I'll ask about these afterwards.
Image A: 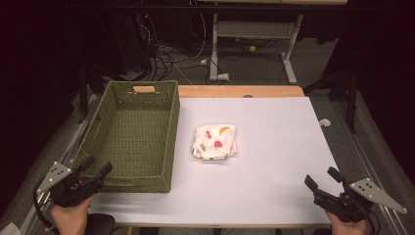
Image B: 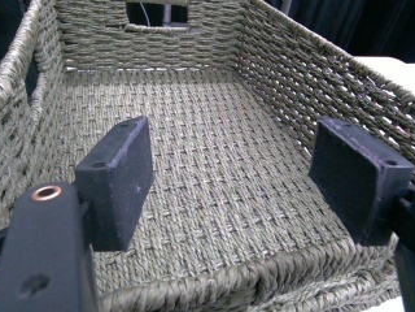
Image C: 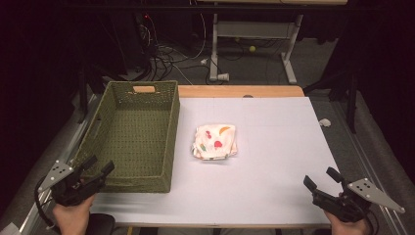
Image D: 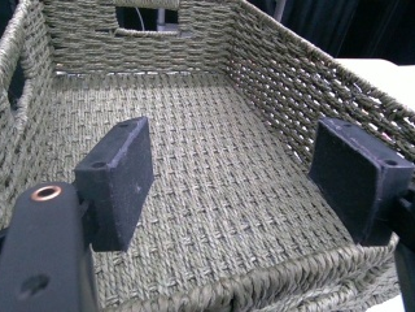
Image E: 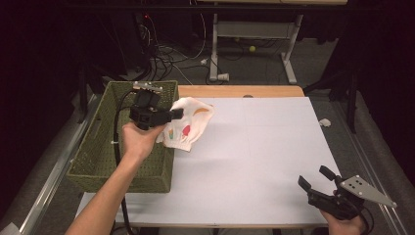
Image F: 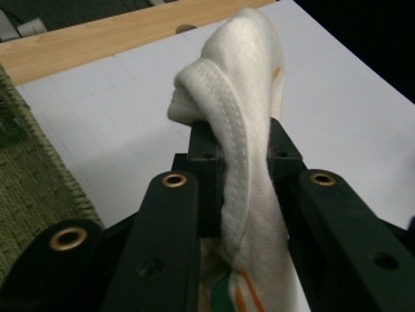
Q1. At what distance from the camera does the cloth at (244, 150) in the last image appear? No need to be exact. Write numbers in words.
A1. Nine centimetres.

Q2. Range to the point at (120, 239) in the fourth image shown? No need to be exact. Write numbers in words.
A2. Eight centimetres.

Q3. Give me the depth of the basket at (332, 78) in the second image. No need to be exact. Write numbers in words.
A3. Twenty-six centimetres.

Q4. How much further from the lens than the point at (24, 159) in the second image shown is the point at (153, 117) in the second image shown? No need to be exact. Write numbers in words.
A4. Seventeen centimetres.

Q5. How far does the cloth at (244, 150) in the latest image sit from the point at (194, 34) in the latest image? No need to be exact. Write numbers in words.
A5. Forty-two centimetres.

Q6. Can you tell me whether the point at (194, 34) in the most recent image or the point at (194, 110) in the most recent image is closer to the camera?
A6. The point at (194, 110) in the most recent image.

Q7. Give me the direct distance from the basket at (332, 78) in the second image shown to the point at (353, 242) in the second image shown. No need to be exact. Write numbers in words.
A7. Twenty centimetres.

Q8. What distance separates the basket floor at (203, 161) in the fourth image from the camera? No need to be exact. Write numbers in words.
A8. Twenty-nine centimetres.

